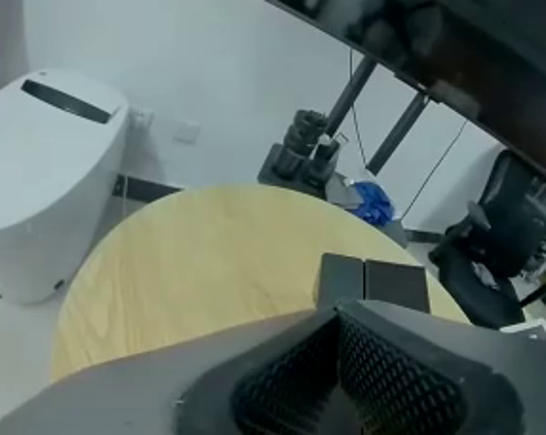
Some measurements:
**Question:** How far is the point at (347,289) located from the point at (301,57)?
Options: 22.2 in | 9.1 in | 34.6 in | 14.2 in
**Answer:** 34.6 in

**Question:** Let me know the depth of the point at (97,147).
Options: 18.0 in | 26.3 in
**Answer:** 26.3 in

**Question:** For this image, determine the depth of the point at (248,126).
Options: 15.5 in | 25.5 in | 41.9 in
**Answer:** 41.9 in

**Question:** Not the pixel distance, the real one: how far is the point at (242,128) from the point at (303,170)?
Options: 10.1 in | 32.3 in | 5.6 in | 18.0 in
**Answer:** 18.0 in

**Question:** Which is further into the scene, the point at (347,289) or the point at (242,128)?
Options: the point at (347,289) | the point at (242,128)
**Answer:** the point at (242,128)

